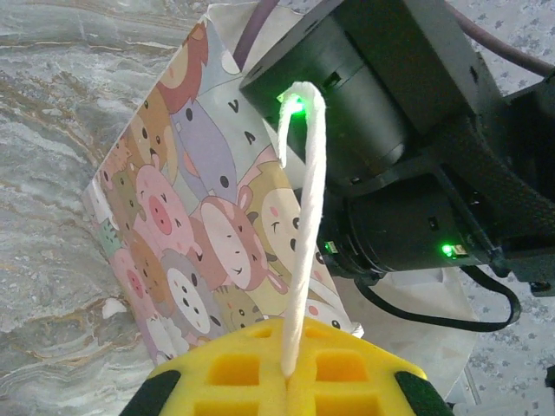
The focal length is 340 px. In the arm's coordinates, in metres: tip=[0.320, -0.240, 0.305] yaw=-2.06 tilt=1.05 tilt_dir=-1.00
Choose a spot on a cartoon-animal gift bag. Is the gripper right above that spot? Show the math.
Cartoon-animal gift bag: at (174, 225)
Spot straight below the gripper: (73, 348)
Offset right in the picture ≈ 0.007 m
Offset up in the picture ≈ 0.066 m
Picture right, in the arm's axes = (cos(yaw), sin(yaw)) = (cos(-2.06), sin(-2.06)) = (-0.470, -0.883)
Picture up, in the arm's axes = (-sin(yaw), cos(yaw)) = (0.883, -0.470)
Move = offset right × picture right + offset up × picture up = 0.007 × (-0.470, -0.883) + 0.066 × (0.883, -0.470) = (0.055, -0.037) m
Goal = tip + move = (0.320, -0.240) + (0.055, -0.037) = (0.375, -0.277) m
Distance to move = √(0.055² + (-0.037)²) = 0.066 m
Lined up (within 0.02 m)? 0.066 ≥ 0.02, so no
